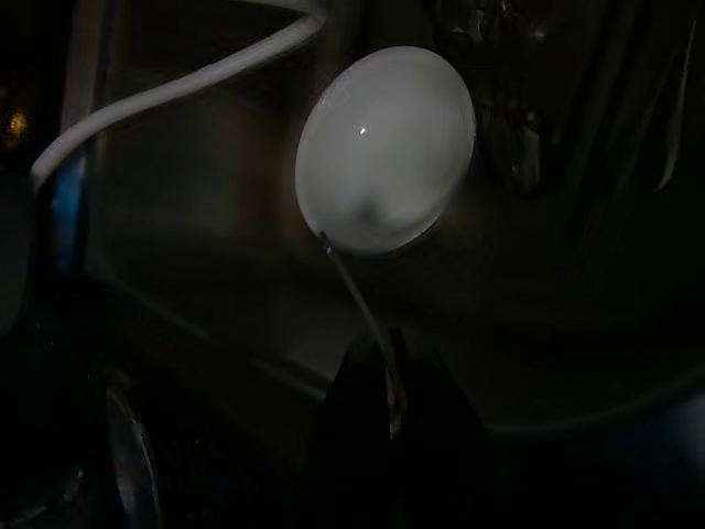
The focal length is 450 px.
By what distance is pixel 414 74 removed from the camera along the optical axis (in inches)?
12.32

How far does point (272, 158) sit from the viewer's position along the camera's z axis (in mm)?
393

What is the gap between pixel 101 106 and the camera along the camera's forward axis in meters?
0.319

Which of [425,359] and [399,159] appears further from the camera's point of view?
[399,159]

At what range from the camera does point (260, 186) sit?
0.394m

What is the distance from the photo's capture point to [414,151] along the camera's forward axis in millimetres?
296

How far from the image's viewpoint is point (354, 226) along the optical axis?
1.104 feet

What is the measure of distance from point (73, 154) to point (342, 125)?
19.6 cm

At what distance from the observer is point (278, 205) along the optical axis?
1.300 feet

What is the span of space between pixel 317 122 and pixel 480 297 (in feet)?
0.587

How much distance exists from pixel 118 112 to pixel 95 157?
3.8 cm

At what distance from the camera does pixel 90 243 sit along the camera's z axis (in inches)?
12.64

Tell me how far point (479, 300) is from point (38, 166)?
323 millimetres

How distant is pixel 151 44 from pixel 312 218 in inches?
7.02

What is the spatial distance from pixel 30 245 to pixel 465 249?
0.987 feet

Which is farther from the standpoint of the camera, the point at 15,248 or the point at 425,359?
the point at 15,248

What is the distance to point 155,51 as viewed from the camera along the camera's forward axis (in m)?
0.330

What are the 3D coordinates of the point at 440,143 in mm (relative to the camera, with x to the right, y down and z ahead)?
(53, -80, 293)

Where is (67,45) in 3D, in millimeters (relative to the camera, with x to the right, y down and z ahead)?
(-210, -158, 315)

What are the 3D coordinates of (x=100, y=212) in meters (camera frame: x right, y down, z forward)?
(-0.190, -0.040, 0.324)
